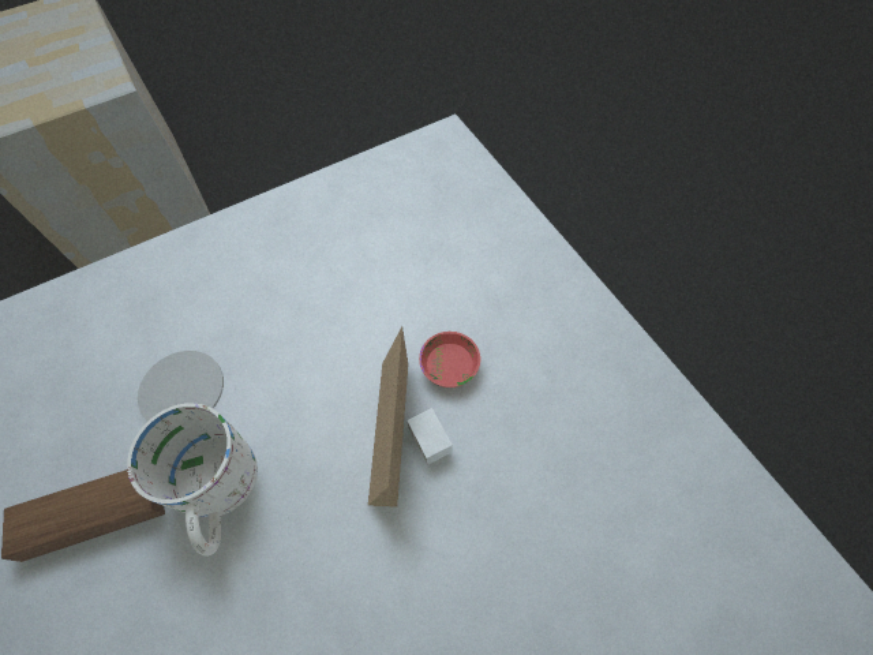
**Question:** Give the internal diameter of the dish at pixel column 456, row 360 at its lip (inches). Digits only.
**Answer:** 2.4

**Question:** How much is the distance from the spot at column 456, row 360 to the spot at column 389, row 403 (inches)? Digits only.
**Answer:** 4.3

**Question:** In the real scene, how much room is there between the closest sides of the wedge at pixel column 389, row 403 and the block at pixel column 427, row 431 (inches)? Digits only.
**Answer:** 0.2

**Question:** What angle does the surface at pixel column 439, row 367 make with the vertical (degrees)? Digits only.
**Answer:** 90

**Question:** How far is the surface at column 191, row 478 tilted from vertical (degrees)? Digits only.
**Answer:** 90

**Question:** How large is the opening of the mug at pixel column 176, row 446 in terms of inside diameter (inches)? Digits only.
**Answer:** 3.2

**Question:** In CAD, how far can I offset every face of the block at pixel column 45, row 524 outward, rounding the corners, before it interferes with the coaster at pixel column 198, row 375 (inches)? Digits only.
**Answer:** 1.7

